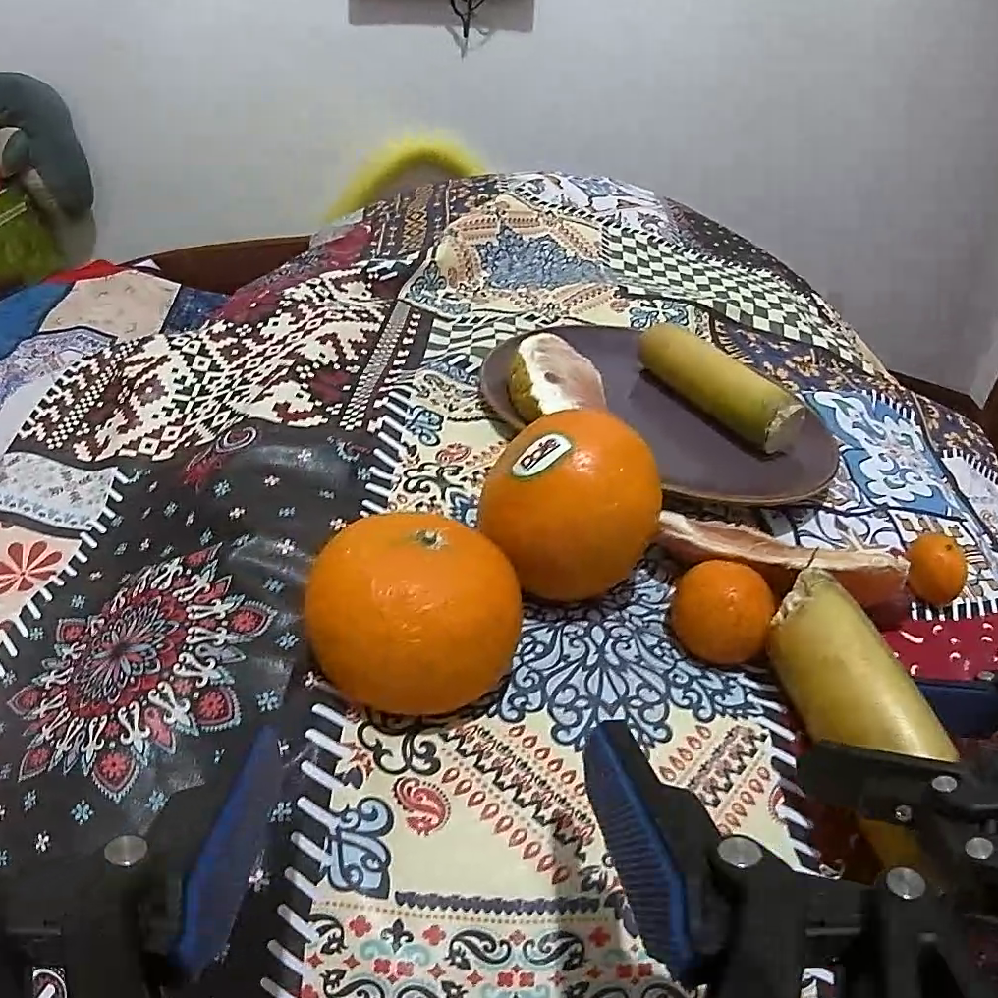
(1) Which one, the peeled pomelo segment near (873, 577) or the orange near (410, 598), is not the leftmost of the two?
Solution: The peeled pomelo segment
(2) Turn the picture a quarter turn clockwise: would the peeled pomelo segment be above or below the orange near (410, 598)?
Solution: Below
